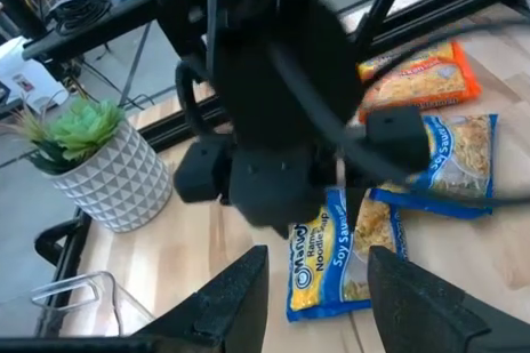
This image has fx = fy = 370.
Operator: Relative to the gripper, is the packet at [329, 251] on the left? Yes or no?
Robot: no
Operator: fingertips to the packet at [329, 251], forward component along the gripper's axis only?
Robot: Still 0.220 metres.
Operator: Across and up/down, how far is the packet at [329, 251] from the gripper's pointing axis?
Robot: Move the gripper 0.031 metres right and 0.116 metres down.
